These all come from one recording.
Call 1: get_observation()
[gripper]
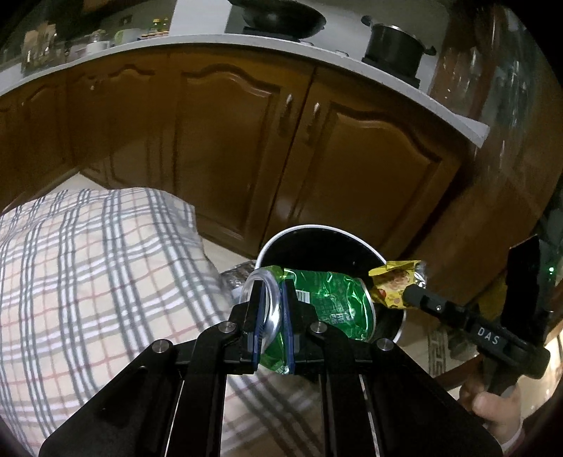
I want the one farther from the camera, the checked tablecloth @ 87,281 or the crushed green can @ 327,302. checked tablecloth
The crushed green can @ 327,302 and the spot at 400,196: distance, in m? 0.526
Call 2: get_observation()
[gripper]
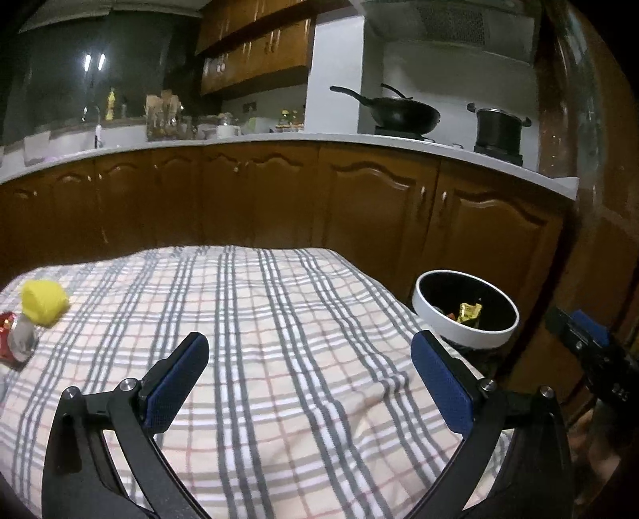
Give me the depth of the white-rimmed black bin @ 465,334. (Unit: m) 0.276
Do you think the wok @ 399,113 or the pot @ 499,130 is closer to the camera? pot
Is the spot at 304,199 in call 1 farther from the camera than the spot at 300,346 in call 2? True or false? true
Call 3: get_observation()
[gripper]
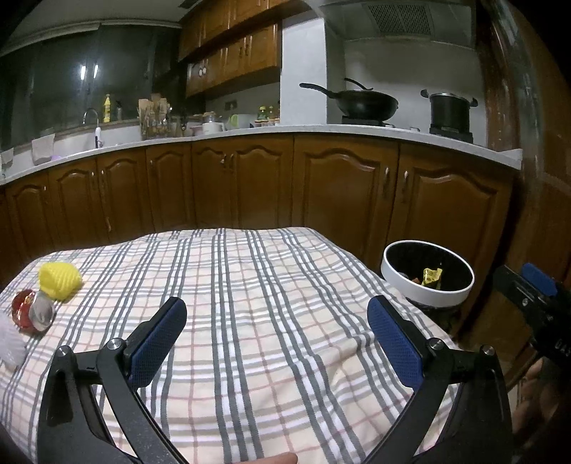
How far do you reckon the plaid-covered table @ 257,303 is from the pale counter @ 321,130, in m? 0.726
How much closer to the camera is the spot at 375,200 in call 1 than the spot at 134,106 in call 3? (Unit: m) 0.866
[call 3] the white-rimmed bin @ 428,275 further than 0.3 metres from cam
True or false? true
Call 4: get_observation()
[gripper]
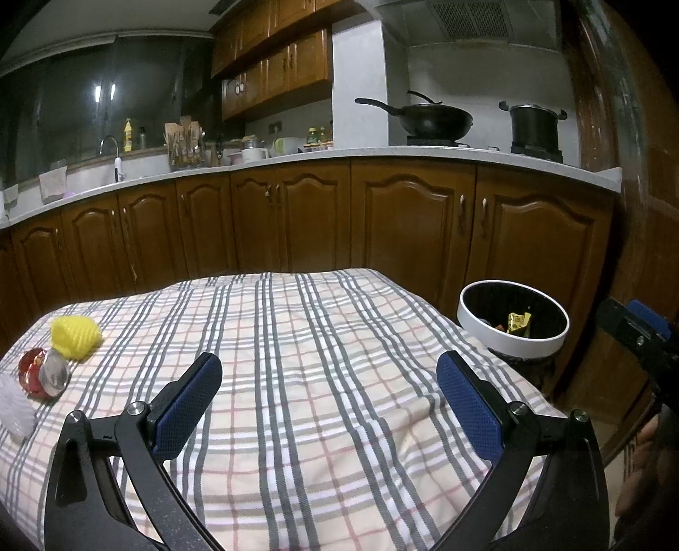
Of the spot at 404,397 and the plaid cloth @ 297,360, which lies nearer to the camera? spot at 404,397
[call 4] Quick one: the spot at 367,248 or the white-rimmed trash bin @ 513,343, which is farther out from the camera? spot at 367,248
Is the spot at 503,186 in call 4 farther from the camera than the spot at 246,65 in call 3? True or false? false
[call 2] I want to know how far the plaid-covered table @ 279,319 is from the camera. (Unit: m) 0.315
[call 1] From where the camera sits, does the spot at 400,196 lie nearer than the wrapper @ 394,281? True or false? false
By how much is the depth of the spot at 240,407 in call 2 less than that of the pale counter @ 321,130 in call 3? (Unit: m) 0.591
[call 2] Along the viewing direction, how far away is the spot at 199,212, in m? 1.487
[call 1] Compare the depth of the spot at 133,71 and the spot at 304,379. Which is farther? spot at 133,71
